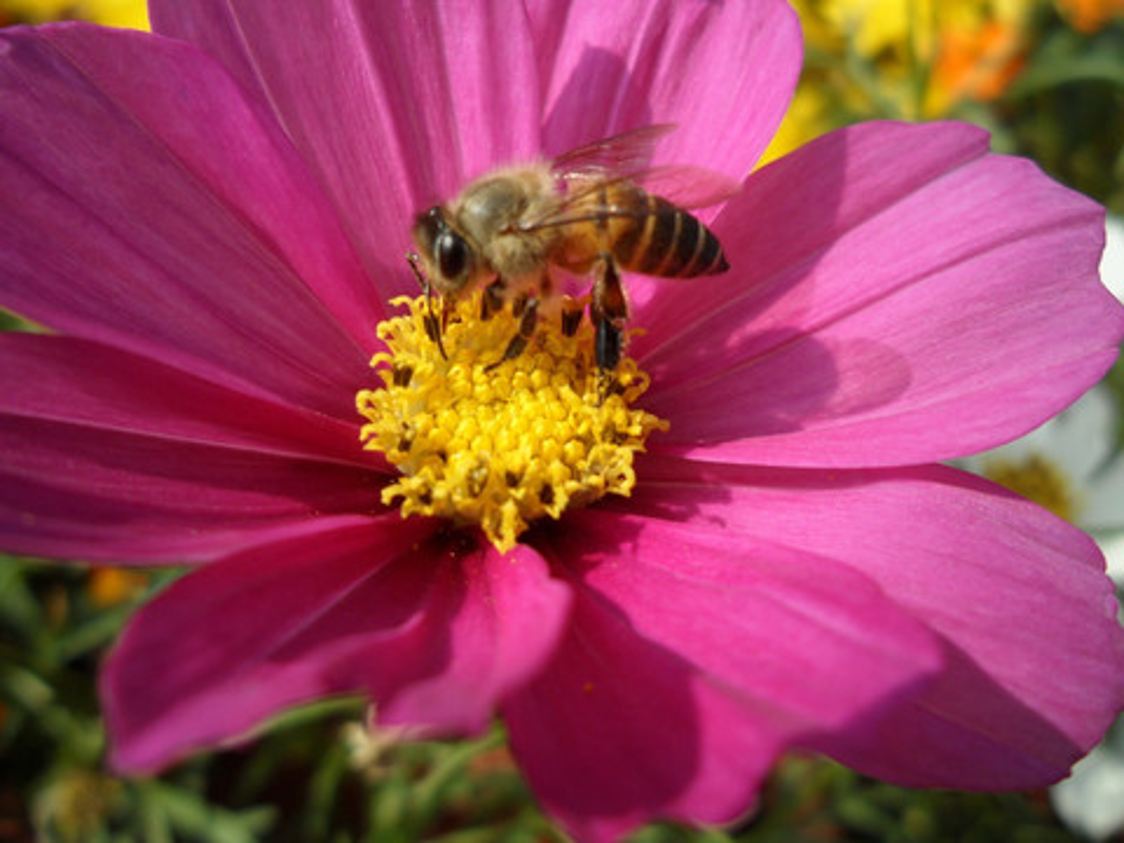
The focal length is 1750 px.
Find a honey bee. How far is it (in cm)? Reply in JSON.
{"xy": [570, 237], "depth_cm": 6.7}
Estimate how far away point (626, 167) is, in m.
0.068
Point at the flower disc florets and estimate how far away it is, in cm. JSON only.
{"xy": [499, 420], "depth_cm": 6.6}
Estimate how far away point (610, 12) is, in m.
0.071
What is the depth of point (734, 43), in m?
0.069
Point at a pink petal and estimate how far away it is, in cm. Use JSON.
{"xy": [329, 638], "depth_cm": 5.7}
